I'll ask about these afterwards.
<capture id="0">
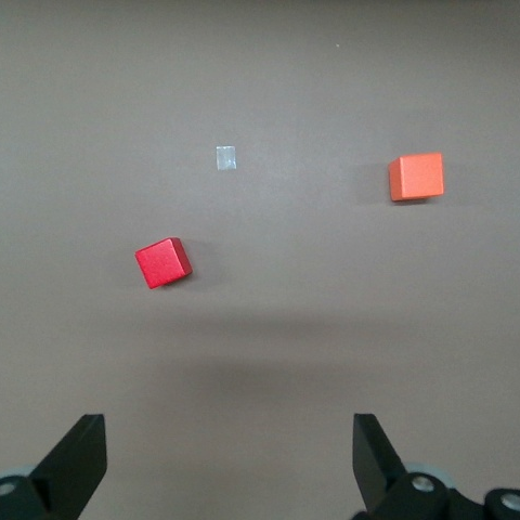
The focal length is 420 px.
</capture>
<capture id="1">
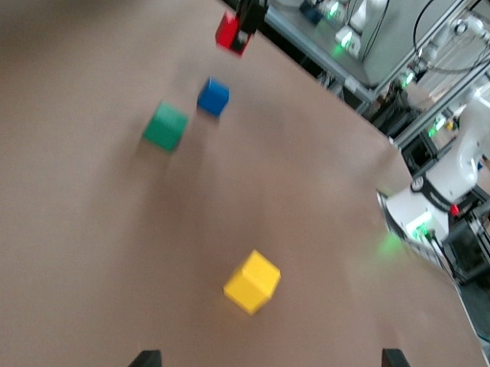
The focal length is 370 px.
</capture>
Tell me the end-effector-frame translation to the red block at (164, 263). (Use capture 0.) Travel 10.2 centimeters to the left, 3.3 centimeters up and 34.6 centimeters forward.
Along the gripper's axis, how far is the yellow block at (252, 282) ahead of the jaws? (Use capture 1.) The yellow block at (252, 282) is 31.3 centimeters ahead.
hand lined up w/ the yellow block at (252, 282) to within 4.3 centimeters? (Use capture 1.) No
